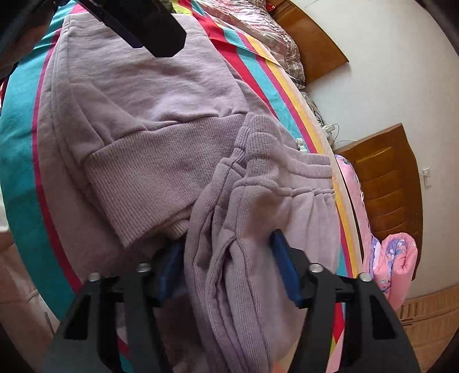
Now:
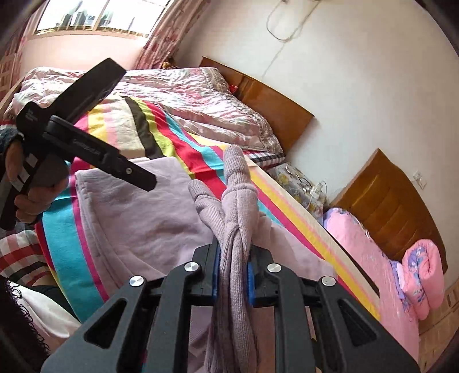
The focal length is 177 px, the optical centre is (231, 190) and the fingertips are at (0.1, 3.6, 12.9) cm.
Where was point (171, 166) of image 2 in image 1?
[187, 19]
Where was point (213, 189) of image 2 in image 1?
[229, 59]
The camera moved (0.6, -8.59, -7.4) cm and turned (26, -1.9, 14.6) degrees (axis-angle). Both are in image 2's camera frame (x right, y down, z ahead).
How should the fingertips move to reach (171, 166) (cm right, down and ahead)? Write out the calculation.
In image 1: (187, 19)
Lens distortion: too large to triangulate
Estimated depth ≈ 32.7 cm
Right of the camera ≈ -11.5 cm
Down from the camera ≈ -4.6 cm
Offset = (right, down, depth) − fingertips = (-11.5, -4.6, 32.7) − (0.1, 3.6, 12.9) = (-11.6, -8.2, 19.8) cm
Would closing now pinch that exact spot? no
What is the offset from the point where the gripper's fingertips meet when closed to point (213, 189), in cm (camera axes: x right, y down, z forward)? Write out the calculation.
In image 1: (229, 59)
Lens distortion: too large to triangulate
Estimated depth ≈ 39.0 cm
Right of the camera ≈ -3.8 cm
Down from the camera ≈ -0.1 cm
Offset = (right, down, depth) − fingertips = (-3.8, -0.1, 39.0) − (0.1, 3.6, 12.9) = (-3.9, -3.7, 26.1) cm
Would closing now pinch that exact spot? no
